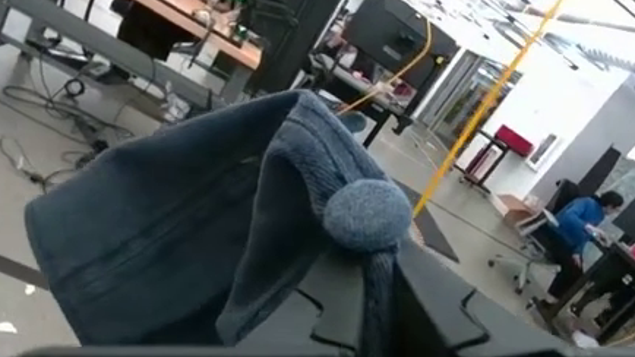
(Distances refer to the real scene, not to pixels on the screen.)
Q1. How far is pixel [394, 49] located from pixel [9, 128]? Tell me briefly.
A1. Straight-line distance, pixel [394, 49] to pixel [9, 128]: 1.97m.

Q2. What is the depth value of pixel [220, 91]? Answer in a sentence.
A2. The camera is separated from pixel [220, 91] by 2.51m.

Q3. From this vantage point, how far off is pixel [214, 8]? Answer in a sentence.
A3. Looking through the camera, pixel [214, 8] is about 2.50m away.

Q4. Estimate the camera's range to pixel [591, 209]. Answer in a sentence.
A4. Measured from the camera, pixel [591, 209] is 4.21m away.

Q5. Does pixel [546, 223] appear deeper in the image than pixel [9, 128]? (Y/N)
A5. Y

